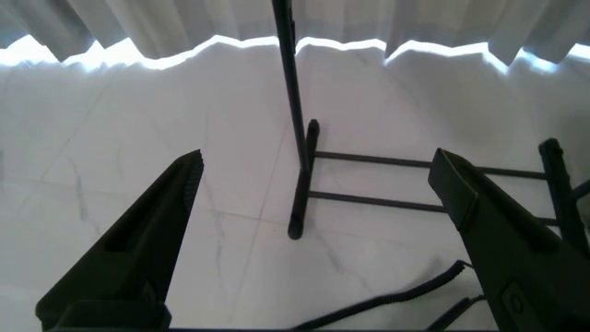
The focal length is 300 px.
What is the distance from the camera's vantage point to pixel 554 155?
851 millimetres

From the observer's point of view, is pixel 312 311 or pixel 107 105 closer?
pixel 312 311

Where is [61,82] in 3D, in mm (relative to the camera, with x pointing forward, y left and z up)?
(1204, 935, 352)

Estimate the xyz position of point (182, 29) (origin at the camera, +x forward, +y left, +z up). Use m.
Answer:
(1.127, 0.414, 0.526)

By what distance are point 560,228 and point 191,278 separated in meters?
0.946

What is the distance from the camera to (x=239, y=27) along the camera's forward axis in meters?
1.140

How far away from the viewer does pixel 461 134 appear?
37.28 inches

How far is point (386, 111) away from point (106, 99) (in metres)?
1.040

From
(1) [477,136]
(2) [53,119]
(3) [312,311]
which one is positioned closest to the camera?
(3) [312,311]

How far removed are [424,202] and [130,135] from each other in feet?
3.234

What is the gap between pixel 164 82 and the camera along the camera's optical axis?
1158 mm

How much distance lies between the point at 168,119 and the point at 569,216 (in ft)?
4.025

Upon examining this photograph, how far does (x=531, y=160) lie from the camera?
88.3 centimetres

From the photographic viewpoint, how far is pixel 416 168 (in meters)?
0.903

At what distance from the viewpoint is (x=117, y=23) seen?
1066mm

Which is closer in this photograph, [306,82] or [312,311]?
[312,311]

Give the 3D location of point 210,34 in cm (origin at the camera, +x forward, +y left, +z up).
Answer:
(117.9, 32.3, 53.1)

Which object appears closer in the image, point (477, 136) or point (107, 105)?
point (477, 136)

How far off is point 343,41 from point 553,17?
0.628 m

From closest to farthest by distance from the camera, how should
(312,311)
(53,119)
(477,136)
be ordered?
(312,311) < (477,136) < (53,119)

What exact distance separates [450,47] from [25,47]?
1.685 meters

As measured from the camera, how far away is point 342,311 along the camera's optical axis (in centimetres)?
70.3

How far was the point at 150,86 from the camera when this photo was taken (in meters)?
1.156
